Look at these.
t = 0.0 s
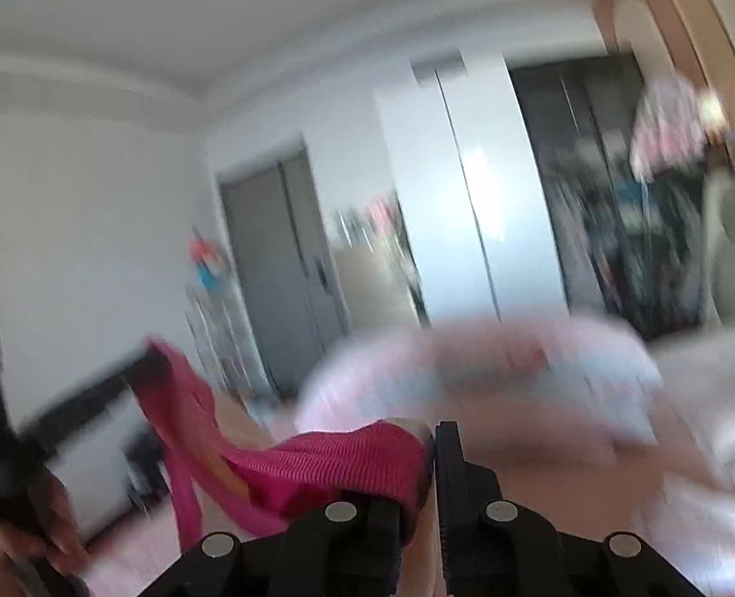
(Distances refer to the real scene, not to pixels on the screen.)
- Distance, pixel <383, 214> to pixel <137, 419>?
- 1.94 m
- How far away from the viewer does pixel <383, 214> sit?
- 2.35 m
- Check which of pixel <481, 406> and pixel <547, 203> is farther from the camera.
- pixel <547, 203>
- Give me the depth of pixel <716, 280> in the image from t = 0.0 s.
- 1.06 m
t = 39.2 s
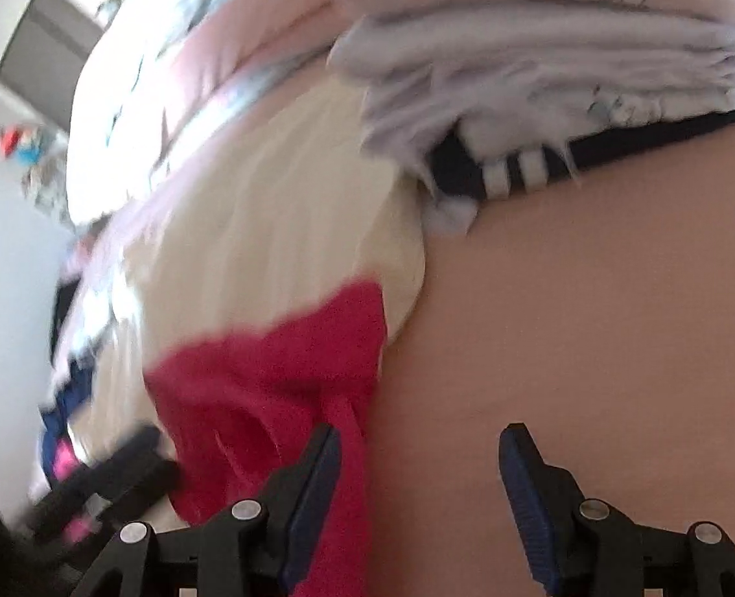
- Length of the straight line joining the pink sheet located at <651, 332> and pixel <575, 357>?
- 0.03 m
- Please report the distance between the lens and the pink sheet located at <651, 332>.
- 0.11 m
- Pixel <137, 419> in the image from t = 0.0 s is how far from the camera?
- 2.07 m
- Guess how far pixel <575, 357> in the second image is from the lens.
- 0.13 m
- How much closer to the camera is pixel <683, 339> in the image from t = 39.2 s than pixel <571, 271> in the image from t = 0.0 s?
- 1.81 m
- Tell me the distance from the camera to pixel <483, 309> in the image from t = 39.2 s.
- 0.16 m
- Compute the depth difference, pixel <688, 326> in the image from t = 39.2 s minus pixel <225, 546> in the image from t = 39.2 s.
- 0.04 m
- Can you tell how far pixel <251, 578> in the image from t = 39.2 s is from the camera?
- 0.06 m
